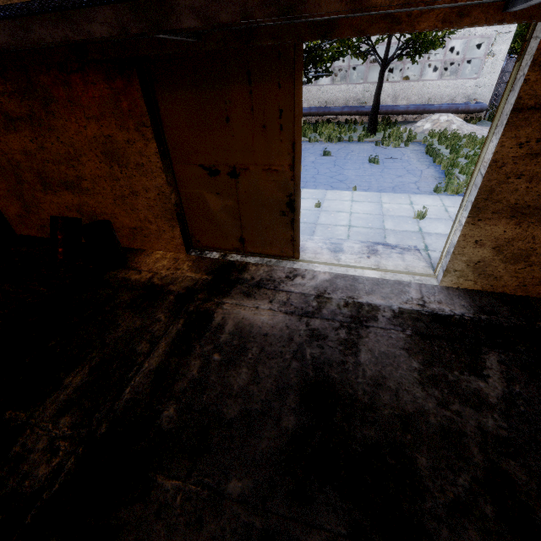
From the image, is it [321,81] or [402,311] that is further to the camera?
[321,81]

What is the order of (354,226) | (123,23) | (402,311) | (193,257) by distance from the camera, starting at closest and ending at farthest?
(123,23)
(402,311)
(193,257)
(354,226)

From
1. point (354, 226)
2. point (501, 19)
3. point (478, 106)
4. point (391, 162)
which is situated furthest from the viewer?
point (478, 106)

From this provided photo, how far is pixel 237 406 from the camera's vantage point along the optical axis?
3.57 metres

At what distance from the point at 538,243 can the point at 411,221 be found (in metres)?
4.11

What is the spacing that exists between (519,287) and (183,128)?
688 cm

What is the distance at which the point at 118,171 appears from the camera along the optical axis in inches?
227

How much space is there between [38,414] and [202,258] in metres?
3.92

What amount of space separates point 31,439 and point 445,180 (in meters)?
13.8

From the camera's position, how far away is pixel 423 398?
3.54 meters

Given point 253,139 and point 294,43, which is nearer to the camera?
point 294,43

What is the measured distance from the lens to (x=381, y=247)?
7078mm

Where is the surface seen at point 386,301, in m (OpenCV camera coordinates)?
(2.15, 0.57, 5.01)

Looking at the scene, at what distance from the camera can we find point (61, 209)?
6.93m

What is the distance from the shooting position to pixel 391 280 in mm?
5492

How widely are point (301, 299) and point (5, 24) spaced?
15.9 feet

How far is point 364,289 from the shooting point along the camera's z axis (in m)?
5.30

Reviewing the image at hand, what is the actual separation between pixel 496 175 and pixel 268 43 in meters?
3.74

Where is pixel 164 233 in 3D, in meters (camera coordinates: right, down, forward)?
(-2.54, -0.88, 6.46)

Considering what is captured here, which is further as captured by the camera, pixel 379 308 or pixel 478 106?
pixel 478 106

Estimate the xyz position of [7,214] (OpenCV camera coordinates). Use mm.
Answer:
(-7445, -1589, 7648)

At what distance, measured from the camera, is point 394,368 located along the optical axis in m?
3.90

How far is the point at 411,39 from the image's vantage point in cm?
1468
